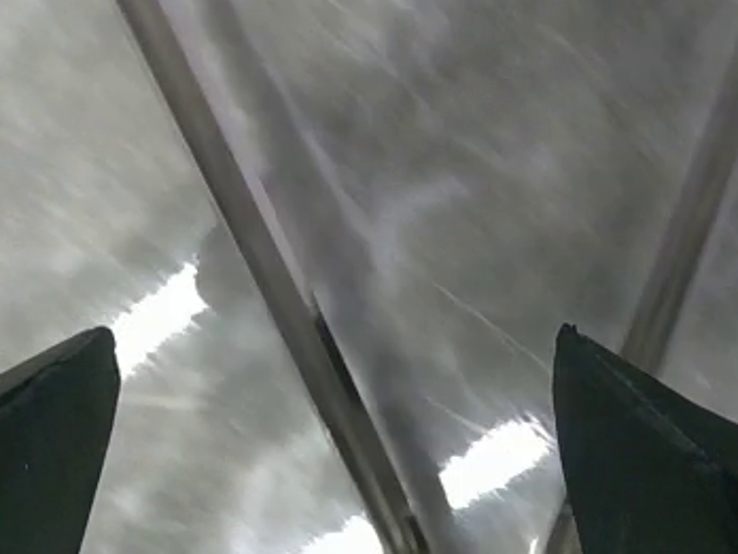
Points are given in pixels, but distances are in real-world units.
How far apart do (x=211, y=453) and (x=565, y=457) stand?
79 mm

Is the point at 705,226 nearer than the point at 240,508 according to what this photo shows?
Yes

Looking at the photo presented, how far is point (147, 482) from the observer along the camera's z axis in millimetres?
187

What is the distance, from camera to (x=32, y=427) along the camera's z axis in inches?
4.44

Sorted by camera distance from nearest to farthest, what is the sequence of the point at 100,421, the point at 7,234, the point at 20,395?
1. the point at 20,395
2. the point at 100,421
3. the point at 7,234

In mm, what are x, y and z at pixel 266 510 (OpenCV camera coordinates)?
(-23, 51, 184)

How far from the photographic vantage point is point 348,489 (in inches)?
7.05

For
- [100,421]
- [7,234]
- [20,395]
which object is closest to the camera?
[20,395]

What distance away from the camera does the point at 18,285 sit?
0.585 feet

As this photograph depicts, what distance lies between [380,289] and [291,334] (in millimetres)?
21

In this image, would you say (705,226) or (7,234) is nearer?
(705,226)

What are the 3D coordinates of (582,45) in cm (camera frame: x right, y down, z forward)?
(3.7, -4.1, 14.6)

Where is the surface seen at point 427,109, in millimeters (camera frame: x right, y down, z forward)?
(11, -31, 153)

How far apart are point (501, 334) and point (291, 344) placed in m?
0.043

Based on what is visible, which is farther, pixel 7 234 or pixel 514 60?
pixel 7 234

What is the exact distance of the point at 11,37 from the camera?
0.533ft

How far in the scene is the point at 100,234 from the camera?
17.2 centimetres

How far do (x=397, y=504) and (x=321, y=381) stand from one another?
0.103 ft

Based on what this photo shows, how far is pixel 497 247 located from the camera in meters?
0.158

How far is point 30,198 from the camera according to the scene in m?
0.172

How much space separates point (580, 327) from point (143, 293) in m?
0.089

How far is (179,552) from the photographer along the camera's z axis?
7.53 inches
